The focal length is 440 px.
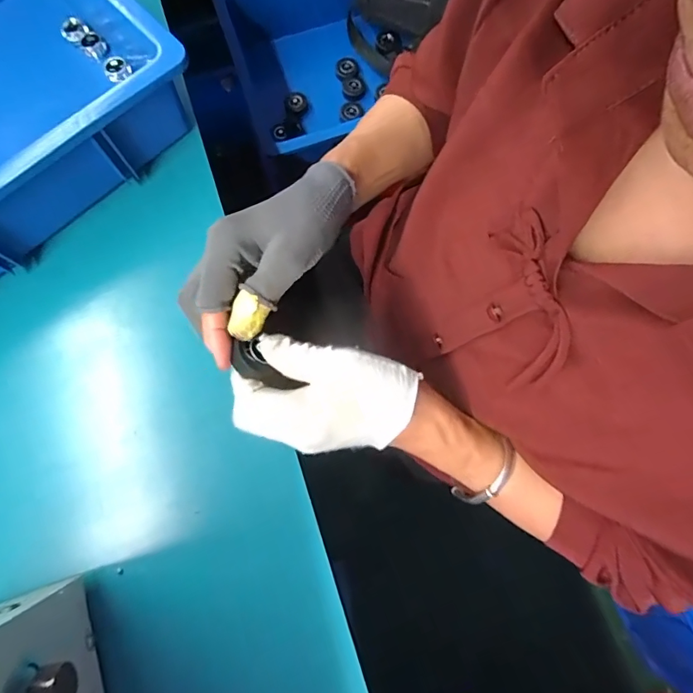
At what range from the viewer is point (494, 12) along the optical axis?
0.254m

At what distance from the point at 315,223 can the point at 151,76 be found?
0.175m

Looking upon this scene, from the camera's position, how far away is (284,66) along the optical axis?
0.759 meters

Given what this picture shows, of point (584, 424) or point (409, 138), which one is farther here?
point (409, 138)

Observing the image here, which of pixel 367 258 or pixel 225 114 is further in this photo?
pixel 225 114

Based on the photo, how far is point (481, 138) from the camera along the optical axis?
0.267 metres

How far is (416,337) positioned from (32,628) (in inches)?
13.13

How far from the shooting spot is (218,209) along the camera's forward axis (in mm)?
474

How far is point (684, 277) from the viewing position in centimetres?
17.6

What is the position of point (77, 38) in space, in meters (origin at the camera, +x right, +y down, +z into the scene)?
(-0.271, -0.312, 0.414)

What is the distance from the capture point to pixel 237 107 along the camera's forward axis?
97.4cm

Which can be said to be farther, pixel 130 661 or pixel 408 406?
pixel 130 661

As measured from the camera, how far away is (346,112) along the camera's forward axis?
67.4 centimetres

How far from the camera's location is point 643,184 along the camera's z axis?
0.196 m

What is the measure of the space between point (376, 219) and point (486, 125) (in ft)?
0.760

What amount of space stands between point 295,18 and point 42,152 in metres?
0.565

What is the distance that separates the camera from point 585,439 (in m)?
0.262

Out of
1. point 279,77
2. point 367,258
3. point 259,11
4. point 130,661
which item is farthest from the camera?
point 279,77

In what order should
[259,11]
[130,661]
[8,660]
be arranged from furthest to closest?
1. [259,11]
2. [130,661]
3. [8,660]

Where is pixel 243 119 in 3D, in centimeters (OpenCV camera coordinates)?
(-23.9, -53.0, 98.6)

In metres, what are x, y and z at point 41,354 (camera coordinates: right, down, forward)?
(-0.298, 0.007, 0.422)

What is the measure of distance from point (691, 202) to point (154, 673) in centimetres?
48.1

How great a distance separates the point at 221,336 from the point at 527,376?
0.642 ft
